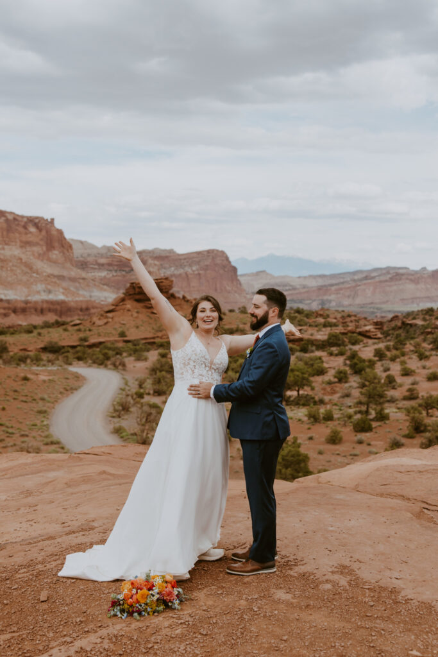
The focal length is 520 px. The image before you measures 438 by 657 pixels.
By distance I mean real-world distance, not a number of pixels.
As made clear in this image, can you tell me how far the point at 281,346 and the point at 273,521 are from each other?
1463 millimetres

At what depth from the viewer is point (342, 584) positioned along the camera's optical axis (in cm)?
404

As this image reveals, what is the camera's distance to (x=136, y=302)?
194 ft

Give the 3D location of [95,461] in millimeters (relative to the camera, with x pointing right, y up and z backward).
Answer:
(-2294, -2479, -9672)

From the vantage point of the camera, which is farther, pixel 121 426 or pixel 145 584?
pixel 121 426

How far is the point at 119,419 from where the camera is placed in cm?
2089

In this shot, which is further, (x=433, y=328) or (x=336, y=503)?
(x=433, y=328)

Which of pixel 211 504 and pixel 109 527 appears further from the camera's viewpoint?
pixel 109 527

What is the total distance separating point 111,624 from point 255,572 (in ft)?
4.28

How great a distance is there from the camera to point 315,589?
3938 mm

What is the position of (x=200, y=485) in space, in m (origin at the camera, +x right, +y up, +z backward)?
(-0.15, -1.30, -4.31)

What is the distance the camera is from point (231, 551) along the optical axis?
4891 mm

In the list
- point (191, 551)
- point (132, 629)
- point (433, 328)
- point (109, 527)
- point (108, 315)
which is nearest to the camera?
point (132, 629)

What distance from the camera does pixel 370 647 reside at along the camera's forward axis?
122 inches

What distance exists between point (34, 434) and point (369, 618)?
1687cm

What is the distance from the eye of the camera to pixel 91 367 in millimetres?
37625

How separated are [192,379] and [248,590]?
1.69 meters

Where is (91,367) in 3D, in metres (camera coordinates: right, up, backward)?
(-9.39, -2.85, -38.19)

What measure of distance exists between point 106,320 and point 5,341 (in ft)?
39.1

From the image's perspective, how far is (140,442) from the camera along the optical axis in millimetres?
17031

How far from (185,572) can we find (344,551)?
161 cm

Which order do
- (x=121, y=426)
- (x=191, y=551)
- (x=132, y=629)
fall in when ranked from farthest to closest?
(x=121, y=426) > (x=191, y=551) > (x=132, y=629)

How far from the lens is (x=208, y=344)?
180 inches
